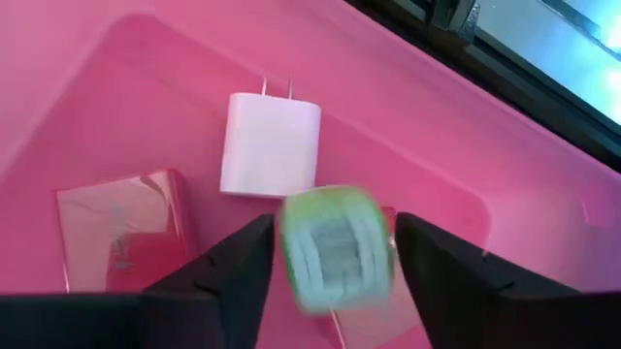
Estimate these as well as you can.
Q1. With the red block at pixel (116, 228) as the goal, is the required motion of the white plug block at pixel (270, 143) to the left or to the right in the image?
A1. left

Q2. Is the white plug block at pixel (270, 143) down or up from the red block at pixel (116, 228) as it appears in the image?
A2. up

